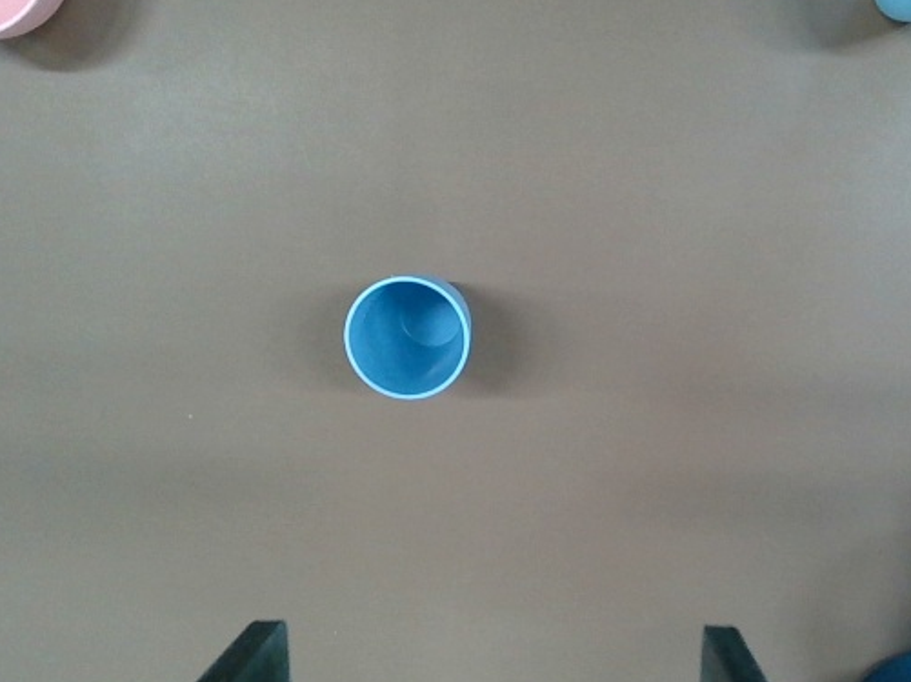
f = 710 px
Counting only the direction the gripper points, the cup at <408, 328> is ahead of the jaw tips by 39.1 cm.
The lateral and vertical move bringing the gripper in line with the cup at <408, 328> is 9.4 cm to the left and 6.0 cm up.
